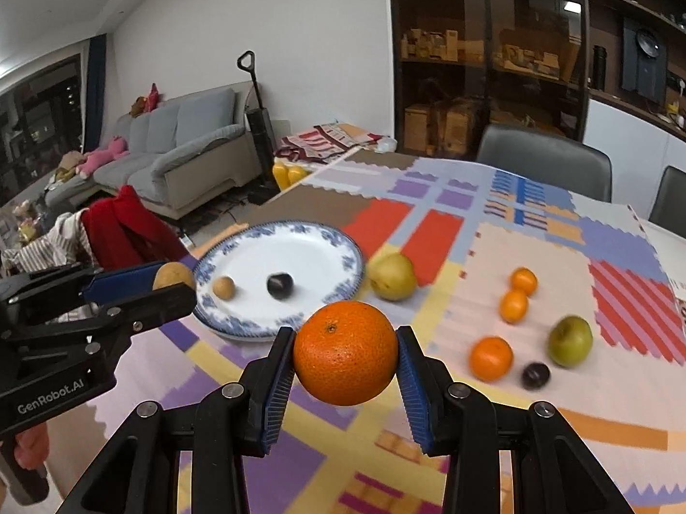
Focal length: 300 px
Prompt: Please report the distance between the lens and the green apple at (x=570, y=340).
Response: Roughly 201 mm.

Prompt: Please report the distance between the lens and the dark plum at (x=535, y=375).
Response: Roughly 199 mm.

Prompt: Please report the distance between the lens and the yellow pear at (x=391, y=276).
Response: Roughly 289 mm.

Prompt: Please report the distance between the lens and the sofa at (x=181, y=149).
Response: Roughly 1530 mm.

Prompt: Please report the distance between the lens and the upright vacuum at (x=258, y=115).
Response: Roughly 1732 mm.

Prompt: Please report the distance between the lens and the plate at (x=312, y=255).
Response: Roughly 379 mm.

